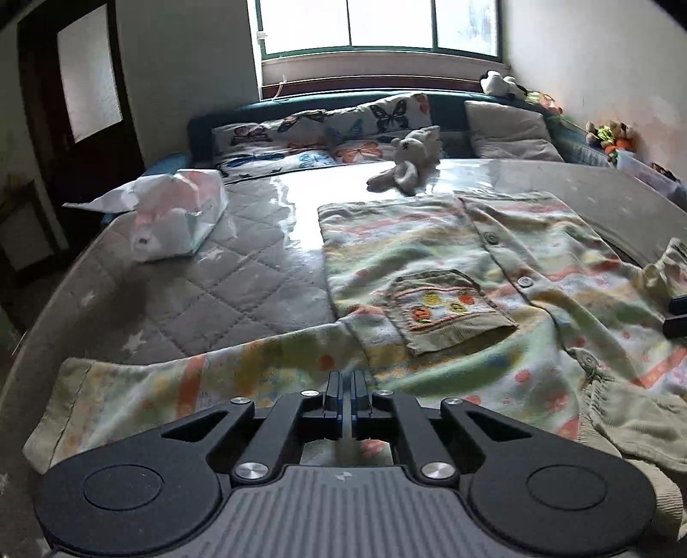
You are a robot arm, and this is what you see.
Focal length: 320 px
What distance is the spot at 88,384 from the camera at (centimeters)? From the viewpoint of this photo, the spot at 88,384 is 17.0 centimetres away.
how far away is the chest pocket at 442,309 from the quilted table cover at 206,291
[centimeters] Straight-line distance, the quilted table cover at 206,291 to the chest pocket at 442,309: 19.2 centimetres.
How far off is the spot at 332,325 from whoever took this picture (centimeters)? The spot at 332,325 lies at roughly 19.1 centimetres from the camera.
